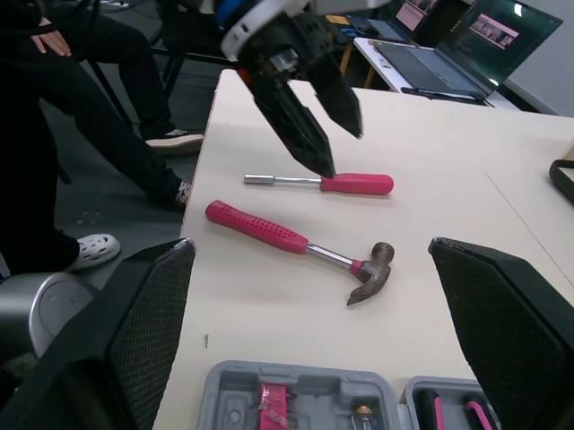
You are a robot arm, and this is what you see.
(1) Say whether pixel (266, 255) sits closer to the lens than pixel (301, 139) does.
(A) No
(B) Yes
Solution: (A) No
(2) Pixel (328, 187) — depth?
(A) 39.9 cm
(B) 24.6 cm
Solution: (A) 39.9 cm
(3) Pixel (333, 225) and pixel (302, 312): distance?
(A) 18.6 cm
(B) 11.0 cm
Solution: (B) 11.0 cm
